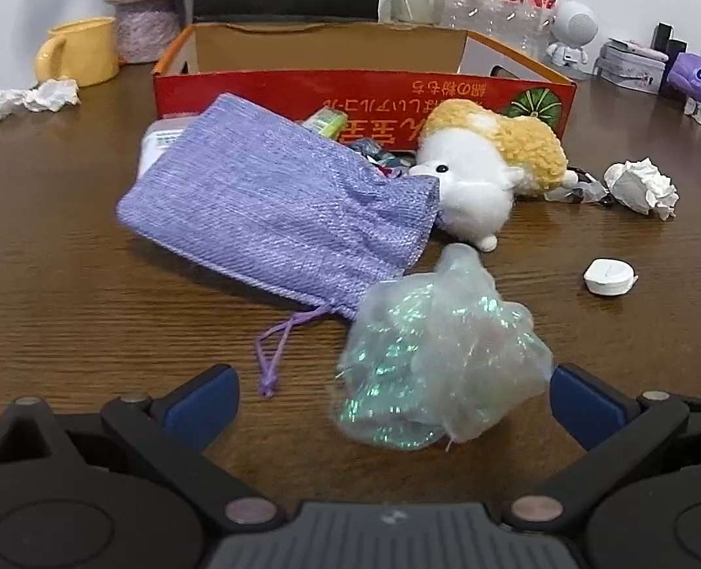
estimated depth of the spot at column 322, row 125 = 28 cm
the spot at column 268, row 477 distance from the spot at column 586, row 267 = 22 cm
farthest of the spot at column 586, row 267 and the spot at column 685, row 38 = The spot at column 685, row 38
